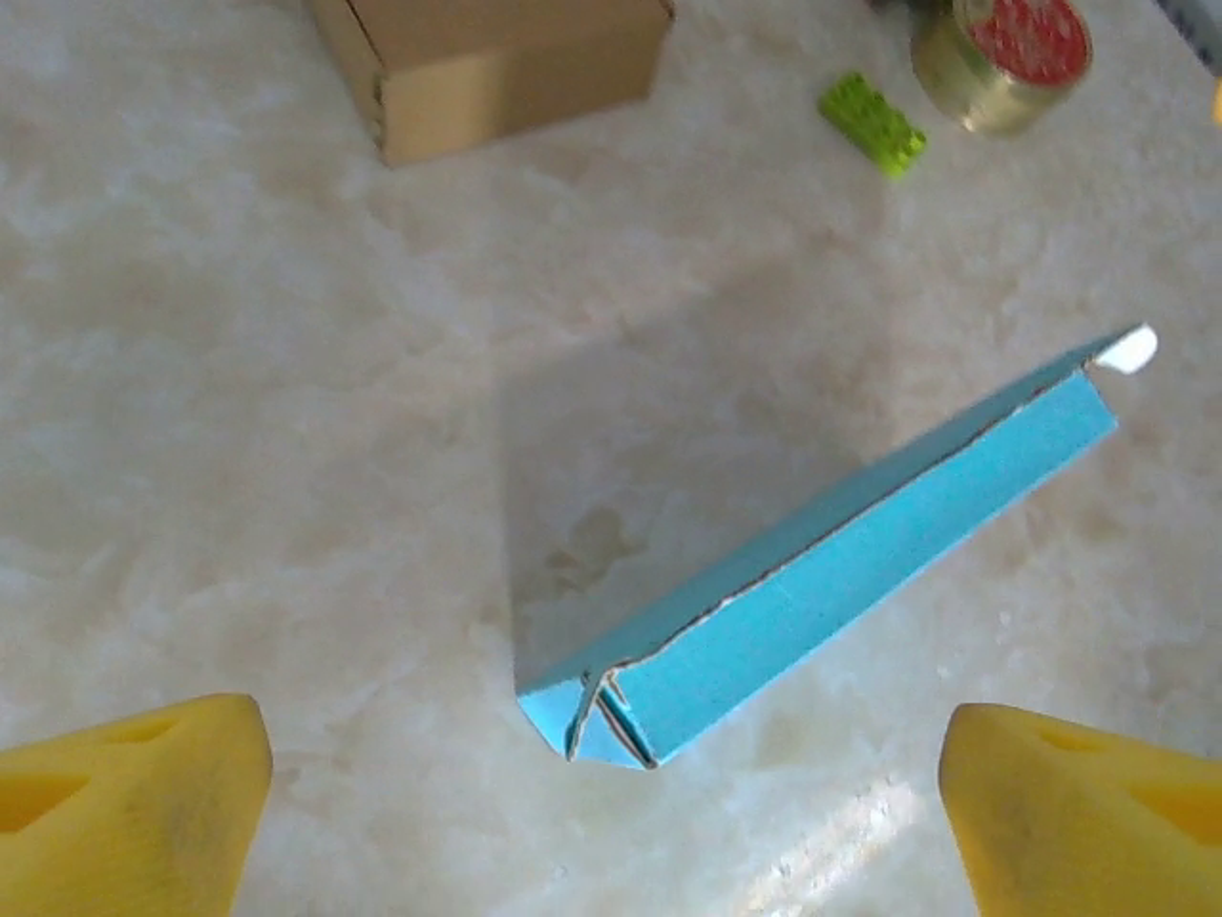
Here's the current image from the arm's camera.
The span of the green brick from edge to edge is 32 mm.
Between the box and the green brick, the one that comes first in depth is the box.
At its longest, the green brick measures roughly 63 mm.
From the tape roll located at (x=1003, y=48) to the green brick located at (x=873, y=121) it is 89 mm.
